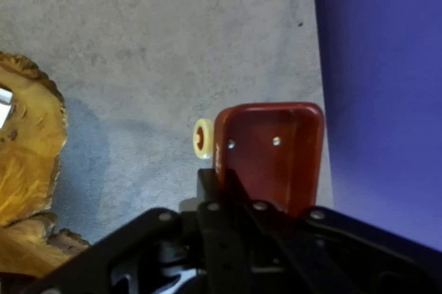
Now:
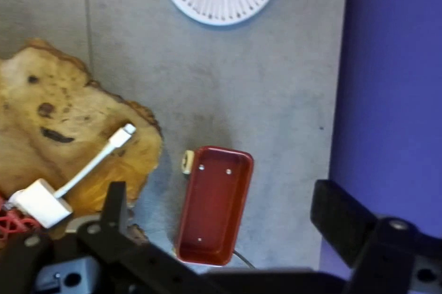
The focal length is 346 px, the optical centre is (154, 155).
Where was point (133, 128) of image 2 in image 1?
[9, 94]
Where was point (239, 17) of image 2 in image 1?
out of view
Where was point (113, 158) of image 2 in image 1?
[6, 145]
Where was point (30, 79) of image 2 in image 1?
out of view
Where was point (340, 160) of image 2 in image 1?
[332, 66]
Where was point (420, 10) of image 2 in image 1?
out of view
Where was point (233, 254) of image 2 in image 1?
hidden
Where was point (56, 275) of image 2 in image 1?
on the gripper
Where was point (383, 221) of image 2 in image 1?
on the gripper
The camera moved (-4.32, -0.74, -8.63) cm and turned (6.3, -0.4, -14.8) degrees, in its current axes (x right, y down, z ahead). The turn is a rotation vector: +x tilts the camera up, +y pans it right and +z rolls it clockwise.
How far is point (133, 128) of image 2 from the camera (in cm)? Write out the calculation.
Match in image 1: (9, 94)
Lens distortion: small
Corrected for the turn = (9, 94) rotated by (-6.3, 0.4, 14.8) degrees = (30, 99)
Shift in x = 30 - 133 = -103 px
Pixels from centre = 30 - 154 = -124 px
Depth = (focal length · move right - pixels from centre · move ahead) / shift = (346 · (-4.32) - (-124) · (-8.63)) / (-103) = (-1494.72 - 1070.12) / (-103) = -2564.84 / (-103) = 24.9 cm
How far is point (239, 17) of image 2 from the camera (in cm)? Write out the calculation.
Match in image 1: out of view, so can't triangulate
Depth by eye ≈ 28.5 cm
